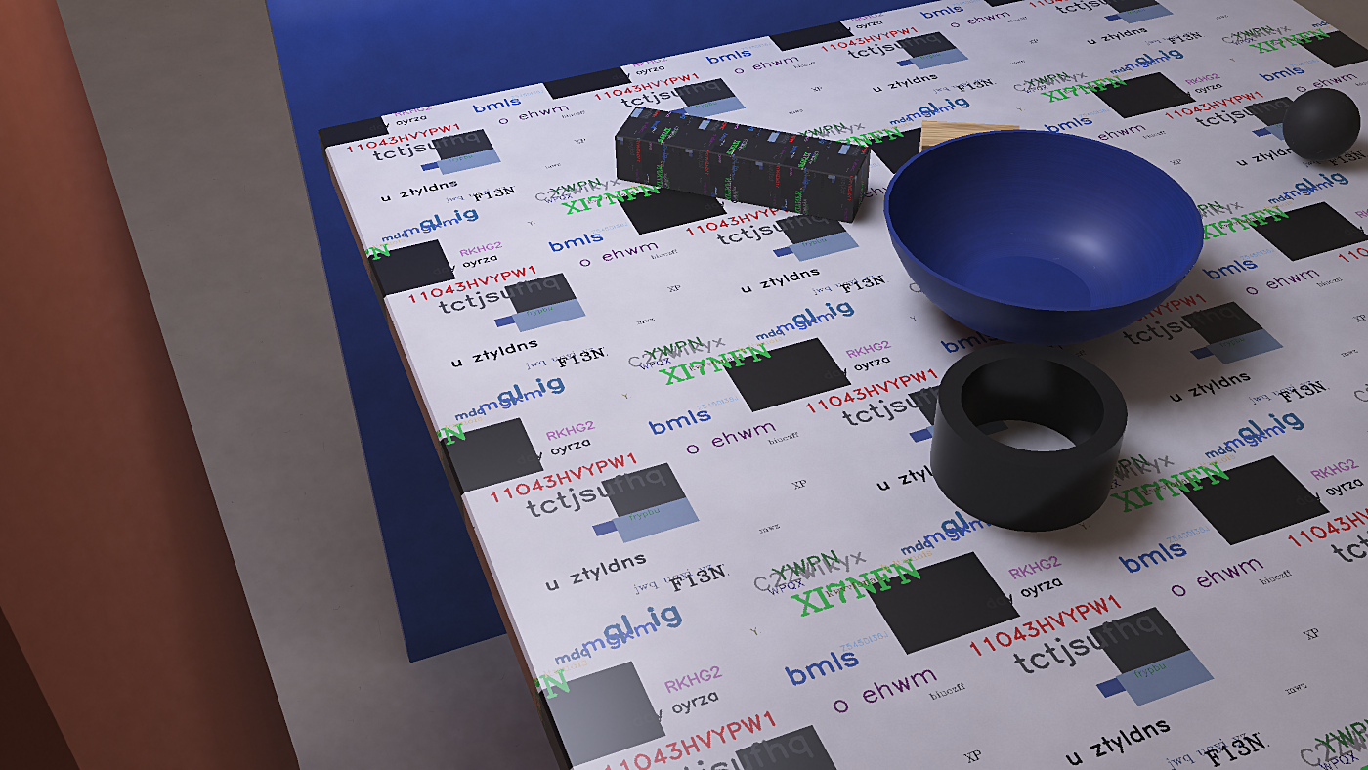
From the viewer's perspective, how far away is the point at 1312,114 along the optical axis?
102.9cm

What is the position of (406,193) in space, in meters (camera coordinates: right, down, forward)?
(-0.195, -0.134, 1.047)

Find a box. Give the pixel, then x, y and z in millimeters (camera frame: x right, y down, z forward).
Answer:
(743, 163), at (40, -150, 1010)

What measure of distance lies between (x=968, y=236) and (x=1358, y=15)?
7.071 feet

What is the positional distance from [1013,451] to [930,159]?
260 millimetres

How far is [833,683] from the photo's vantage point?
0.724m

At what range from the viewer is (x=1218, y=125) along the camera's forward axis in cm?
109.9

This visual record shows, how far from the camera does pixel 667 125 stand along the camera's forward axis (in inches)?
40.95

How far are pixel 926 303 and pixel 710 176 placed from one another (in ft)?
0.599

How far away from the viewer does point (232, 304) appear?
2.155m

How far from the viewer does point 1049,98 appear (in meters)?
1.131

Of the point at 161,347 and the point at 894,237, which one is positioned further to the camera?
the point at 161,347

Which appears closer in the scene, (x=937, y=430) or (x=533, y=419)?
(x=937, y=430)

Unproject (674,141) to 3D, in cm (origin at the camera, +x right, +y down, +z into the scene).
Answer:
(-0.6, -16.8, 102.5)

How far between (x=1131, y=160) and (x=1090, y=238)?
56mm

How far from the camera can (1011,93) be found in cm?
113.7

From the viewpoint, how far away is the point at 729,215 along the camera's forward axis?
1.021 metres

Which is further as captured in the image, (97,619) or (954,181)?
(954,181)
